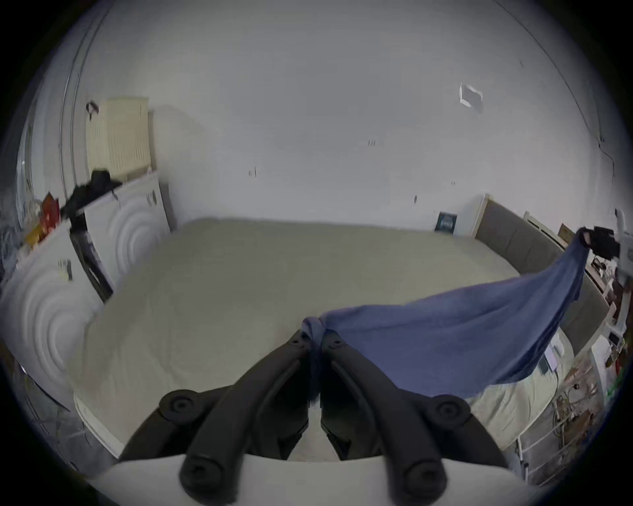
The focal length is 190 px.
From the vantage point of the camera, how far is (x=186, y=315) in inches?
17.47

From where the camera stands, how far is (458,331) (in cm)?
40.4

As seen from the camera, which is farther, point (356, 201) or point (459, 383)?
point (356, 201)

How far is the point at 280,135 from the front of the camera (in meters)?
0.84

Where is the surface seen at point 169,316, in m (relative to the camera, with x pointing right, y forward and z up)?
(-0.442, 0.429, -0.187)

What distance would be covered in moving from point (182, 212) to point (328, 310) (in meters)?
1.17

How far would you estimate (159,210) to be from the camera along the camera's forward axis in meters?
0.84

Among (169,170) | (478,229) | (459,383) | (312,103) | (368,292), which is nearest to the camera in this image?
(459,383)

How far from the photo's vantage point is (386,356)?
0.38 m

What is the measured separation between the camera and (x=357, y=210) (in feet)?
3.50

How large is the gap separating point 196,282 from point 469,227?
1.70m

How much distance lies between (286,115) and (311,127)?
0.485ft

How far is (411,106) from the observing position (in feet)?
2.40

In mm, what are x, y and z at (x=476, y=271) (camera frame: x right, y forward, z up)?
(791, 704, -88)

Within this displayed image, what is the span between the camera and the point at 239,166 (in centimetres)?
91.9

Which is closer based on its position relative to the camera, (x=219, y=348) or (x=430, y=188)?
(x=219, y=348)

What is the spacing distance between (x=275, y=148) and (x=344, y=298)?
2.708 ft

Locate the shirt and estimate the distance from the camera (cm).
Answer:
(445, 339), 39.4 cm
